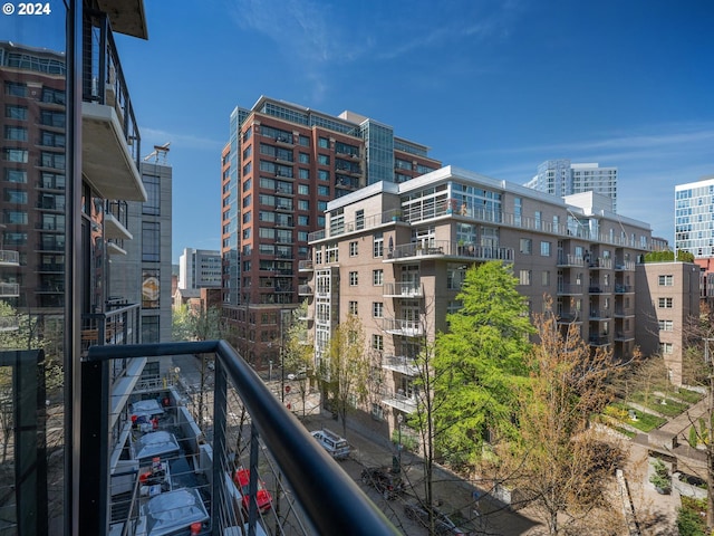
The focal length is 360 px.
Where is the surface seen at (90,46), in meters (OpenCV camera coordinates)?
(-3.10, -2.58, 4.16)

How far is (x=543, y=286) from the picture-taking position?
21.4 m

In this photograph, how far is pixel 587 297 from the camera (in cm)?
2531

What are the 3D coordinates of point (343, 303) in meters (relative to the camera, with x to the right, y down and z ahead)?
(-0.87, 2.19, 22.31)

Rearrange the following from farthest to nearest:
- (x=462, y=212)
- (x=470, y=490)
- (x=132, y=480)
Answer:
(x=462, y=212), (x=470, y=490), (x=132, y=480)

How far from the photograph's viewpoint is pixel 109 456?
1995mm

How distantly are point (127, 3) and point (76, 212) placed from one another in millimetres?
4133

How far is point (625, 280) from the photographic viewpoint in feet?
95.1

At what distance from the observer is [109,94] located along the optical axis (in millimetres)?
5152

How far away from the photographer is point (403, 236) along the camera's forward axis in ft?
61.6

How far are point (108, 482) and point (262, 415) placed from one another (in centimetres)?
188

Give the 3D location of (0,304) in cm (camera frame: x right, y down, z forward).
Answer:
(-98, 10, 98)

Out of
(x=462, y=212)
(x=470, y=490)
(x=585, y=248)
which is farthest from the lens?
(x=585, y=248)

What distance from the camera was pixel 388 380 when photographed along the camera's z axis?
724 inches

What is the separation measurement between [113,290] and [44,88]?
20.8 metres

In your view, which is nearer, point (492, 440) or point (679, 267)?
point (492, 440)

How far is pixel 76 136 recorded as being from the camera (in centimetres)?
159

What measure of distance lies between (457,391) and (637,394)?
1401 cm

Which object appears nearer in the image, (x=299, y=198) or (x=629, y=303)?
(x=629, y=303)

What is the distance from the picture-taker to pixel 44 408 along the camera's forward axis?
4.18ft

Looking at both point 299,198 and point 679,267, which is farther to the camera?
point 299,198

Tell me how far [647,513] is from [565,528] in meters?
3.16

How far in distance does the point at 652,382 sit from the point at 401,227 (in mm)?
16942
